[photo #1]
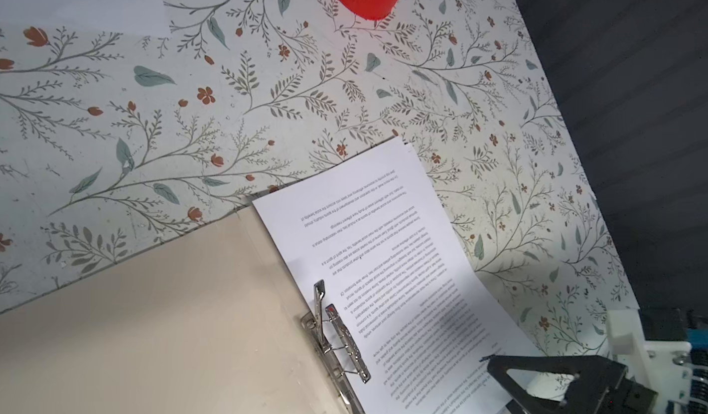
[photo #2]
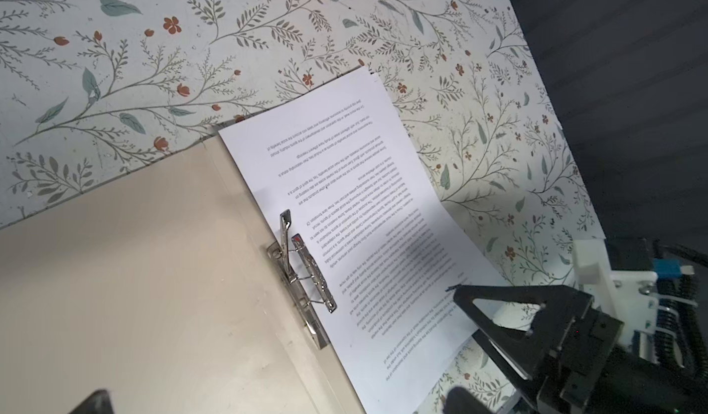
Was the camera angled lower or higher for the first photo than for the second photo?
Higher
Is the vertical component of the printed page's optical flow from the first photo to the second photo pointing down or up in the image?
Up
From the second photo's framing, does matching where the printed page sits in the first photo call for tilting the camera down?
No
